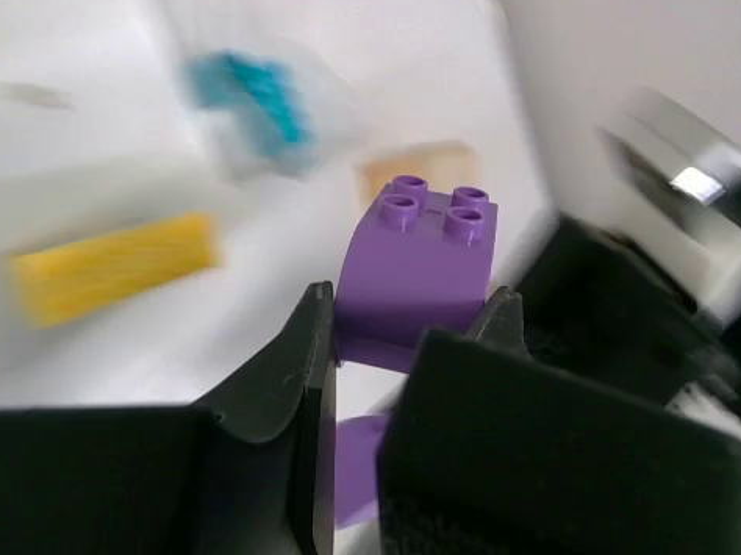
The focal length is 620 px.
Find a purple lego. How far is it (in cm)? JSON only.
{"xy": [418, 268], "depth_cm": 13.3}
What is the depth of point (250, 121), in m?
0.424
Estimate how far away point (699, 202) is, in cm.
21.8
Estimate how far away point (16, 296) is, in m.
0.306
